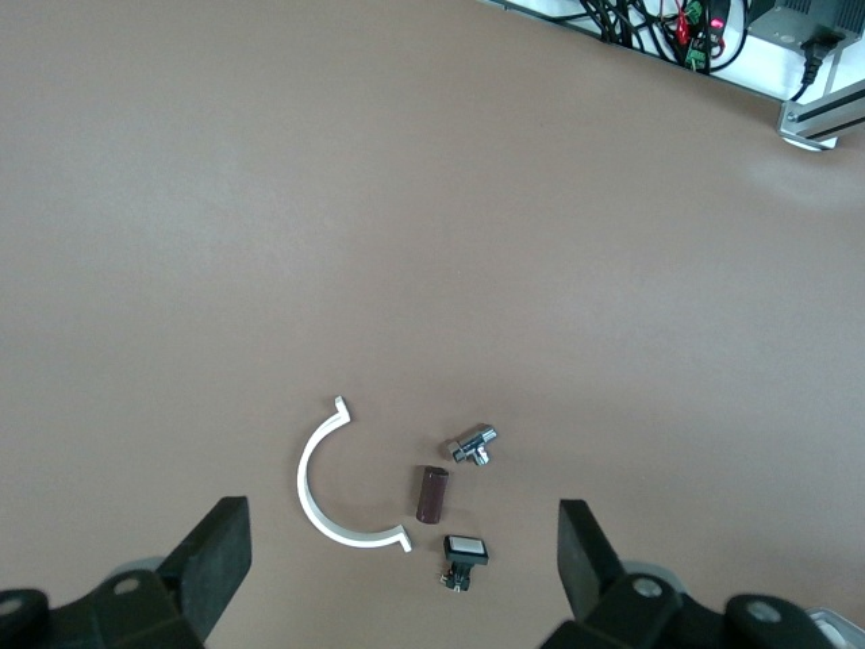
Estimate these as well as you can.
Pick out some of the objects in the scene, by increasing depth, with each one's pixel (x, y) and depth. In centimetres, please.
dark brown cylinder: [435, 479]; 61.5 cm
white curved plastic part: [395, 534]; 62.0 cm

